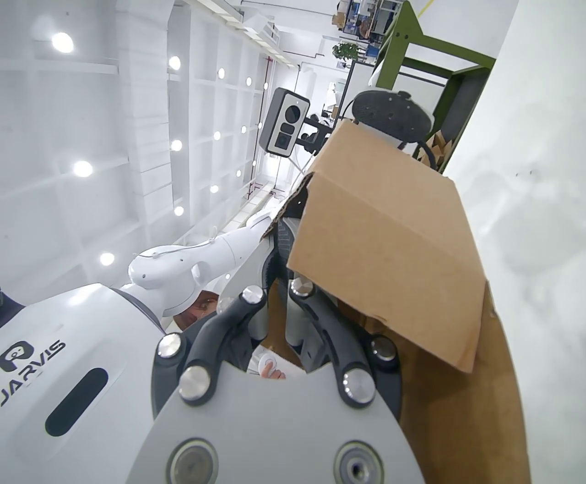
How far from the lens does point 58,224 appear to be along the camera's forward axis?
115.28 inches

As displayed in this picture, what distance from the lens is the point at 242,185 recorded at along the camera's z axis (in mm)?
6650

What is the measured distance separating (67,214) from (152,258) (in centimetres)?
388.3

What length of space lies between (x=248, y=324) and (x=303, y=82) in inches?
265.74

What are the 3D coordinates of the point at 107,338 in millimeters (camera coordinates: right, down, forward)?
(-211, 124, 247)

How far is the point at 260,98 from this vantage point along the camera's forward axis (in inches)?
239.56

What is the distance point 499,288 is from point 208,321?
0.366m

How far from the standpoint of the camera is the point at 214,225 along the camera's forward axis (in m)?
5.880

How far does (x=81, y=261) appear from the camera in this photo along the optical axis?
3345 mm

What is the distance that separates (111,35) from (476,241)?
15.222 ft

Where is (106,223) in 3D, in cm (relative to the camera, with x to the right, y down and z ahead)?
(-303.6, -15.4, 360.0)

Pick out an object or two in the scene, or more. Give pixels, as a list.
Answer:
- carton (389,243)

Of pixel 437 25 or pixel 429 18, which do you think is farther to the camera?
pixel 429 18

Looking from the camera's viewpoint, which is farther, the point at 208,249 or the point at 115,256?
the point at 115,256

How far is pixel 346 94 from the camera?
130.6 cm

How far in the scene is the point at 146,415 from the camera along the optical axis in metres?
0.232

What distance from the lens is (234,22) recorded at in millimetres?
3963
